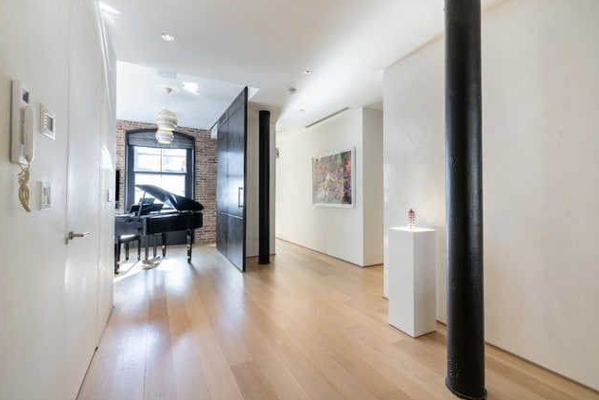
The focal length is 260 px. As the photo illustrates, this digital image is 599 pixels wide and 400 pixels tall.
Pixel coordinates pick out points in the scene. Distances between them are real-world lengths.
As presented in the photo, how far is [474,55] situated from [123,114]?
6621 millimetres

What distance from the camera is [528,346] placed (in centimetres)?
206

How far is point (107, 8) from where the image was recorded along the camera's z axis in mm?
2283

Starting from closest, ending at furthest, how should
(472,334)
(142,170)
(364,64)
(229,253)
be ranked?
1. (472,334)
2. (364,64)
3. (229,253)
4. (142,170)

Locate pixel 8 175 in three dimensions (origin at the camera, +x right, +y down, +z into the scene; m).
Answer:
(-0.98, -0.08, 0.88)

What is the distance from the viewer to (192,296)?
339 cm

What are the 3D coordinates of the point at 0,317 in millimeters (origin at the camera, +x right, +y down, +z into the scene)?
(-936, 366, 821)

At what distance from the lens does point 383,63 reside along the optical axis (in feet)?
10.6

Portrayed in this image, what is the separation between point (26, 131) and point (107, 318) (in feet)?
8.14

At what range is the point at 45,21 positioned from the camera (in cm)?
116

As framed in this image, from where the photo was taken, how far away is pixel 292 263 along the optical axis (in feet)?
16.6

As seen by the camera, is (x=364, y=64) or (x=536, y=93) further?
(x=364, y=64)

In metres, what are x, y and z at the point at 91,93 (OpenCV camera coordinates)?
(-1.58, -0.81, 1.99)

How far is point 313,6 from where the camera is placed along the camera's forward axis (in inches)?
89.4

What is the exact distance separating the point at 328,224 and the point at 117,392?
14.7 ft

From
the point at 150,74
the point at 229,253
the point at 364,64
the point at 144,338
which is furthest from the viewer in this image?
the point at 229,253

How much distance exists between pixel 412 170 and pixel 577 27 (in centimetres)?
161

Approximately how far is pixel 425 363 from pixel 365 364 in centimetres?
47

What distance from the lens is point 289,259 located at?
5446 millimetres

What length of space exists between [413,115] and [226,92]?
123 inches

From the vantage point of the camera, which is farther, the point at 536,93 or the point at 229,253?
the point at 229,253

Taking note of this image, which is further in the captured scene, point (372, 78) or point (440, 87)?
point (372, 78)

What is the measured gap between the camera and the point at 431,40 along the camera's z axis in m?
2.80
